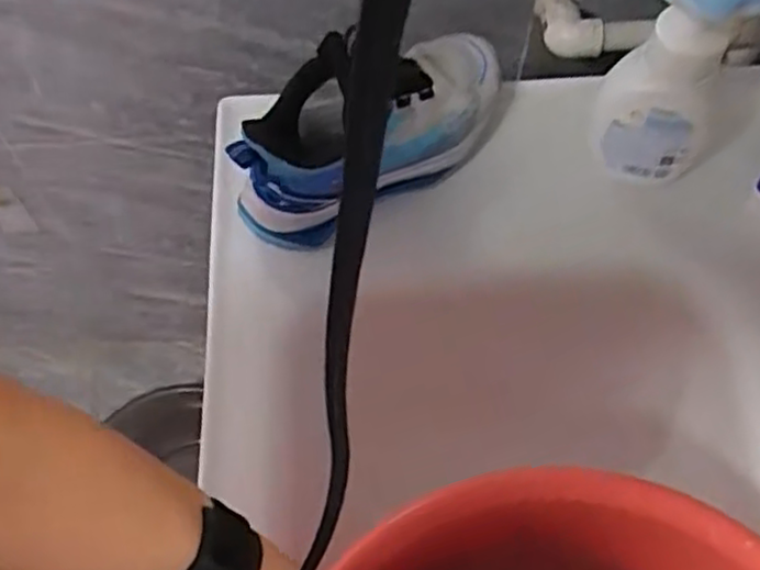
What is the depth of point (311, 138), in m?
0.513
